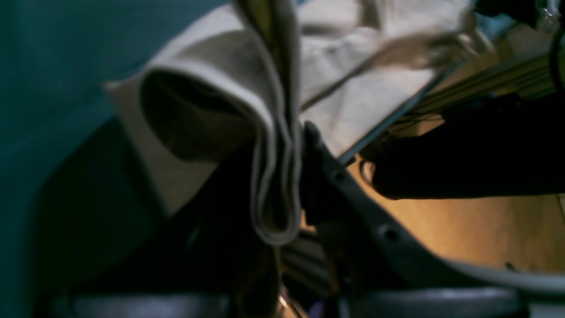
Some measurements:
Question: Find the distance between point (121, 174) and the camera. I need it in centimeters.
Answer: The camera is 19.7 cm from point (121, 174).

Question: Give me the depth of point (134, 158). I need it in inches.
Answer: The camera is 8.0 in from point (134, 158).

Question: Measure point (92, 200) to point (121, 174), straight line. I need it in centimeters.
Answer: Approximately 2.8 cm.

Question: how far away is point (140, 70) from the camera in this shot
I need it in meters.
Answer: 0.217 m or so.

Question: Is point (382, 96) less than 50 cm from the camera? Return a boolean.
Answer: True

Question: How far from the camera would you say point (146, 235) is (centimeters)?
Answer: Somewhere near 19.6 cm.

